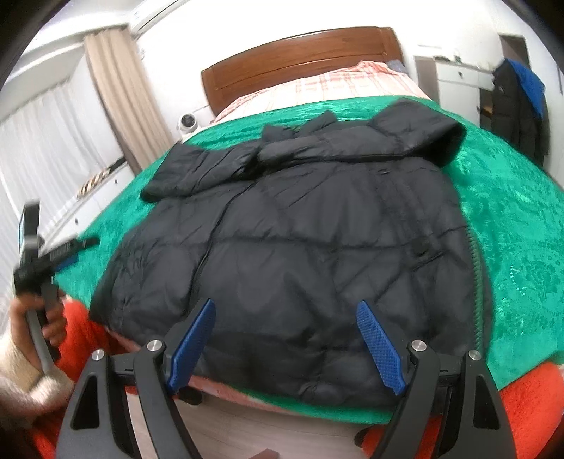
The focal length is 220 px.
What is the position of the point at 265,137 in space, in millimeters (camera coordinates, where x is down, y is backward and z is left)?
(-278, -528, 52)

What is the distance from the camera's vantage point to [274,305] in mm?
151

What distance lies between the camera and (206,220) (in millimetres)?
236

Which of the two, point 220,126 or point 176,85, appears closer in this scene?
point 220,126

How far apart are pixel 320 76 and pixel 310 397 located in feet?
6.333

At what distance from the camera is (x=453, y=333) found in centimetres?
9.1

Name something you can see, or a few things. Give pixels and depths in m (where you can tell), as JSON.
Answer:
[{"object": "dark garment", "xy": [518, 105]}, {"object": "jacket", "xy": [300, 247], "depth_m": 0.176}]

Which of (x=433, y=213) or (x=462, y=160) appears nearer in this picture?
(x=433, y=213)

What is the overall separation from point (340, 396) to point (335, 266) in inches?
3.77

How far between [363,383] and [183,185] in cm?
41.3

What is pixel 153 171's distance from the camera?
2.650 ft

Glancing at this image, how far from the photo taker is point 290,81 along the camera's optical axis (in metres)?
1.429

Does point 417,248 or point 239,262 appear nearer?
point 417,248

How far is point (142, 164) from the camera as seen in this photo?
6.433 ft

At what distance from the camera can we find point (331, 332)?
135 millimetres

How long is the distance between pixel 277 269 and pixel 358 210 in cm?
8.9

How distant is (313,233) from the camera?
181mm

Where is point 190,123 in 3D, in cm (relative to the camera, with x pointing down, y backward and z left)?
(-136.0, -203.3, 107.2)
